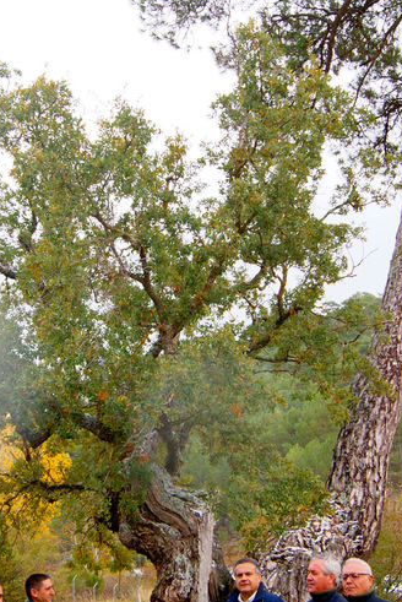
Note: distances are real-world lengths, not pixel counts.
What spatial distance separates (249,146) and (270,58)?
1.14 meters

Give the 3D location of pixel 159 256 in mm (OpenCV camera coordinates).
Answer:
(-431, -456, 9675)

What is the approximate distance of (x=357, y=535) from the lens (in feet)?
32.2

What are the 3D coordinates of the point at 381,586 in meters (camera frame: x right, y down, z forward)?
(2.48, 3.92, 12.52)

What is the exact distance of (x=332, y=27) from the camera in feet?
45.9

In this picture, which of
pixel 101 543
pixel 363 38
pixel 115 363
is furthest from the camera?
pixel 363 38

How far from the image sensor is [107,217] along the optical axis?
32.4 ft

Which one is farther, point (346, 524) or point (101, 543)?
point (101, 543)

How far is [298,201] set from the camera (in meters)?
9.40

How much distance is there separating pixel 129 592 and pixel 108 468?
18.2 meters

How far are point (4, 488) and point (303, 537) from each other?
365cm

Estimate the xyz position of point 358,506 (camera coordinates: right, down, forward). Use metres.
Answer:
(1.71, 2.24, 9.94)

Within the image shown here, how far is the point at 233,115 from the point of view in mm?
10059

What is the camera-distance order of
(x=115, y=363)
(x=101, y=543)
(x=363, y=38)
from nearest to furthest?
(x=115, y=363), (x=101, y=543), (x=363, y=38)

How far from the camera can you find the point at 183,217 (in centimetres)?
982

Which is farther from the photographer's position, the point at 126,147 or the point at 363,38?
the point at 363,38

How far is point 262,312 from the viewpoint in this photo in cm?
982

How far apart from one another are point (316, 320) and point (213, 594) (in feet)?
10.4

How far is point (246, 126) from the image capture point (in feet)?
31.9

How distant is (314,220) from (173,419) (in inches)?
99.2

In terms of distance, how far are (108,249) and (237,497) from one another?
2.94 meters

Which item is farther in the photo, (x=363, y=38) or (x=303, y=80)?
(x=363, y=38)

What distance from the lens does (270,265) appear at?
9.65 m
